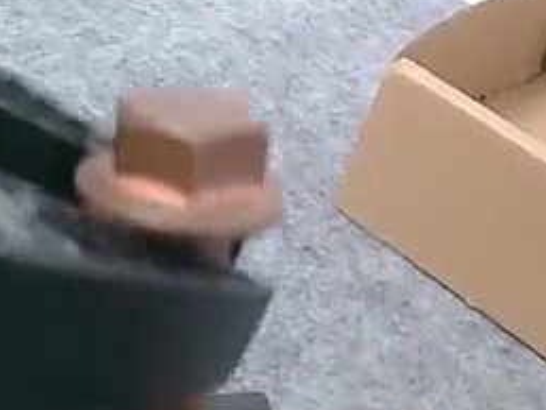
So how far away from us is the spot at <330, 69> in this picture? ~45.6 cm
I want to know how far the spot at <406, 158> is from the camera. ~35.0 cm
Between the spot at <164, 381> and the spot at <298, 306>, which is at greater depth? the spot at <298, 306>
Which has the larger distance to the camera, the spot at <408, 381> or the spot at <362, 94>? the spot at <362, 94>
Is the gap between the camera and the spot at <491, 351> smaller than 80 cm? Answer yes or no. yes
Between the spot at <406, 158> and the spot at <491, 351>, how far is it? ~7.5 cm
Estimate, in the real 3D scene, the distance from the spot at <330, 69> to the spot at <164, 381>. ~38.2 cm
